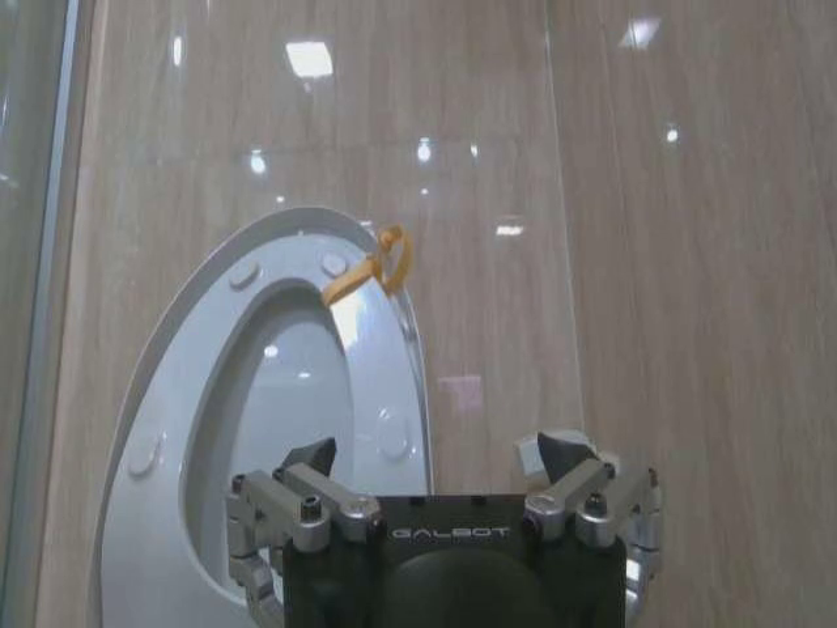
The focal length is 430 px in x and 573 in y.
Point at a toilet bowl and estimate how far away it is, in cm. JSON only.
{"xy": [254, 372], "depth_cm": 58.2}
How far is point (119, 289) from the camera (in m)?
0.889
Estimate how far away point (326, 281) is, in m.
0.581
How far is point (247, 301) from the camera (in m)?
0.579
